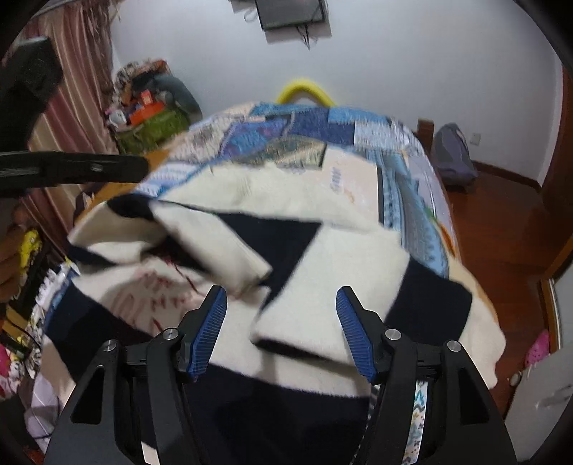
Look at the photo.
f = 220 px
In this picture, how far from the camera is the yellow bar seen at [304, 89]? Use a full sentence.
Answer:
In camera coordinates, the yellow bar seen at [304, 89] has a depth of 48 inches.
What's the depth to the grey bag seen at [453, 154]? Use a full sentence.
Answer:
The depth of the grey bag seen at [453, 154] is 37 inches.
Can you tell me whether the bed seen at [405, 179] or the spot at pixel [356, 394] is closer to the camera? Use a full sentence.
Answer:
In the comparison between the bed seen at [405, 179] and the spot at pixel [356, 394], the closer to the camera is the spot at pixel [356, 394].
